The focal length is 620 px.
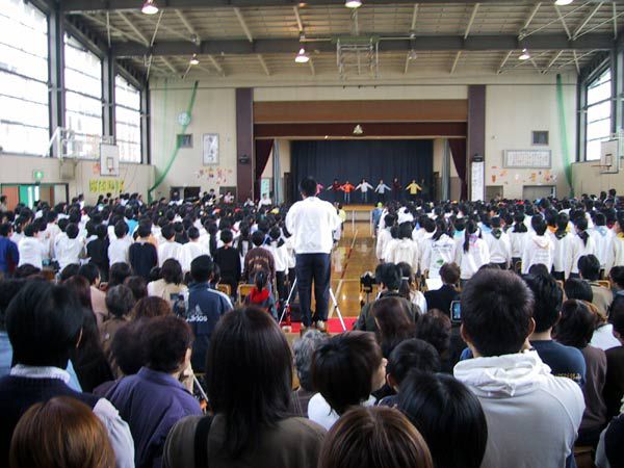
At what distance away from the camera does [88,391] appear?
9.13 feet

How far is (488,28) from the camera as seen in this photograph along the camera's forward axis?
57.8 feet

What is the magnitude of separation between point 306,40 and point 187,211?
7.75 metres

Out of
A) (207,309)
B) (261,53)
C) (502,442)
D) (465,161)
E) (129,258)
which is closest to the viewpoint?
(502,442)

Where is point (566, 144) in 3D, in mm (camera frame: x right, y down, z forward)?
(8880, -3142, 21672)

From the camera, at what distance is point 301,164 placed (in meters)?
29.4

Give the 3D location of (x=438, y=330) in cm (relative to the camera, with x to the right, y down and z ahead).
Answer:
(64, 48, 313)

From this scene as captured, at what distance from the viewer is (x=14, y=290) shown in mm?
2840

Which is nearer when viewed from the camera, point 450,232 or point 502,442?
point 502,442

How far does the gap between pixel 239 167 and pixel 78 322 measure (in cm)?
2058

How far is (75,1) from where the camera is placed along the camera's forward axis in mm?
14969

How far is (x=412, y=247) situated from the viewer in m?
7.89

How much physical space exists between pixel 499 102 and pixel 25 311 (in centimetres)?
2174

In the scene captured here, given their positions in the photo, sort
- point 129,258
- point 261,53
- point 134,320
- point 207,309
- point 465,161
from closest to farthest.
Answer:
point 134,320
point 207,309
point 129,258
point 261,53
point 465,161

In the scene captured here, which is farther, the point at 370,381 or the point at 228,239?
the point at 228,239

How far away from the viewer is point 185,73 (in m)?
21.6

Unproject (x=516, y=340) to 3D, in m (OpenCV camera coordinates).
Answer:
(0.61, 0.32, 1.85)

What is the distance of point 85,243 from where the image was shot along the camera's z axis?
25.1 ft

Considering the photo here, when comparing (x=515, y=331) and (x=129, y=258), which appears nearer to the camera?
(x=515, y=331)

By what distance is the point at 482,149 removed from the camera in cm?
2170

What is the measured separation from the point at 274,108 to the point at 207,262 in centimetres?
1851

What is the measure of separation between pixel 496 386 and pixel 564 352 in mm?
609

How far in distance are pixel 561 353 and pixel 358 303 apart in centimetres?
692
